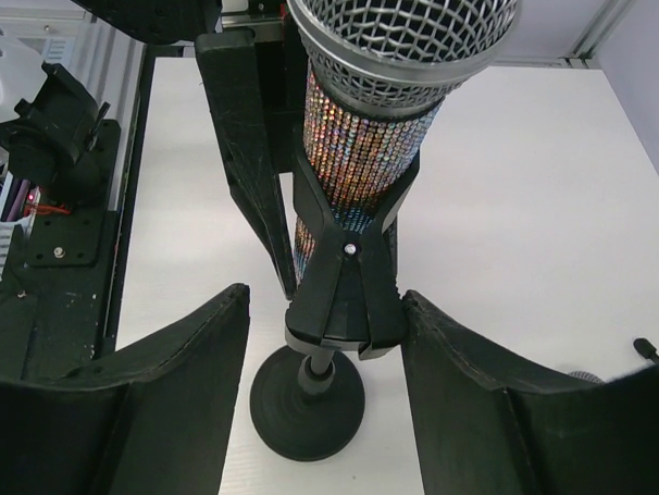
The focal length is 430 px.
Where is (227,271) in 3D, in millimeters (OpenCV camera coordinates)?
(-110, 26, 462)

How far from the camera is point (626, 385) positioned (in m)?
0.040

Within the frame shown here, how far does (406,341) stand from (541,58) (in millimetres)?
789

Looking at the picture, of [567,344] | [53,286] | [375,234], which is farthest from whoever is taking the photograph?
[567,344]

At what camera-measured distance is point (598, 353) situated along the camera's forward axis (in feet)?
1.512

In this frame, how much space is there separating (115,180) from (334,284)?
1.489ft

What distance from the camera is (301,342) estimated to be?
0.133m

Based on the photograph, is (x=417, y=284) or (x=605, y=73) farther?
(x=605, y=73)

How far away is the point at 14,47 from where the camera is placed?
33.8 cm

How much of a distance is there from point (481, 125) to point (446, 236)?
197 mm

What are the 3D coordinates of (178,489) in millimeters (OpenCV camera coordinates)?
(-30, 49, 85)

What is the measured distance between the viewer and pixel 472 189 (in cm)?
54.4

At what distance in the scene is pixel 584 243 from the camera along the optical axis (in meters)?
0.525

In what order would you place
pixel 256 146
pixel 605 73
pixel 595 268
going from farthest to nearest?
pixel 605 73 > pixel 595 268 > pixel 256 146

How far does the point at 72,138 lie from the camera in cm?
38.3

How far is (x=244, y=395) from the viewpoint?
0.406 metres

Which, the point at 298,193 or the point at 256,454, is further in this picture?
the point at 256,454

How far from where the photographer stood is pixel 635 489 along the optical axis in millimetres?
39

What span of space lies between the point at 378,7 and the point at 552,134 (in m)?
0.618

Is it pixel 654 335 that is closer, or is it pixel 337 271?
pixel 337 271

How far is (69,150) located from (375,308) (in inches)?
14.55

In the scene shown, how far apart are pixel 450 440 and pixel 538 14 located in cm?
79.4

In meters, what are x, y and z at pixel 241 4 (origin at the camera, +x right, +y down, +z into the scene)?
(-0.036, -0.099, 0.172)
